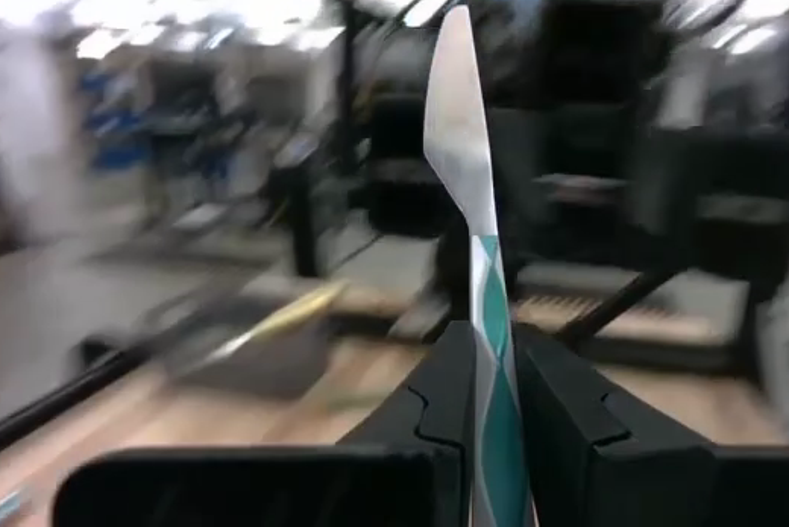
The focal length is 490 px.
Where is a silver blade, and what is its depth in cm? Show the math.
Position in the image: (455, 131)
Edge pixels: (425, 127), (484, 119)
Span in the image = sqrt((484 - 425)**2 + (127 - 119)**2) = 60 px
True span ~ 1.7 cm
Depth = focal length * true span / span in the image = 490 * 1.7 / 60 = 13.9 cm
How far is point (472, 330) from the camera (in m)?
0.100
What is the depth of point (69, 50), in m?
4.062
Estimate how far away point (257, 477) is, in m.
0.035
